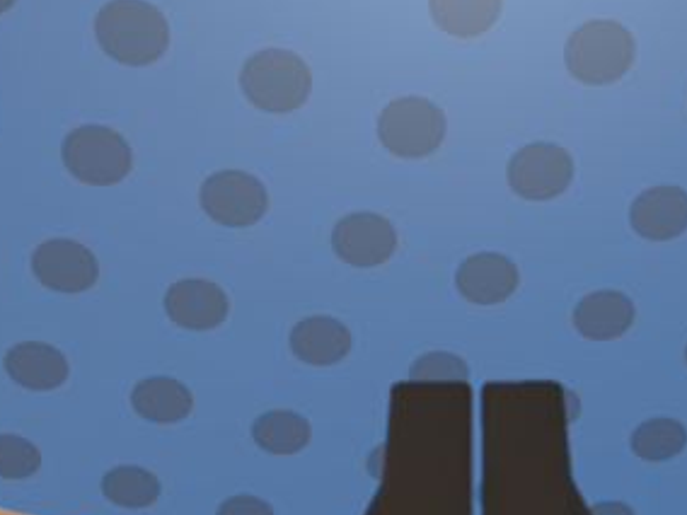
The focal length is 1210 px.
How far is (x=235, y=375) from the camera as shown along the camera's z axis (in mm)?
583

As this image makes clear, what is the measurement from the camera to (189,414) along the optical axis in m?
0.597

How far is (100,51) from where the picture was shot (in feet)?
1.625

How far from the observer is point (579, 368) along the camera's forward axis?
1.884 feet

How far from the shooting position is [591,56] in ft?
1.597

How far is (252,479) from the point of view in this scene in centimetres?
61.9

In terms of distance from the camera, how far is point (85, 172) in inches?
20.71
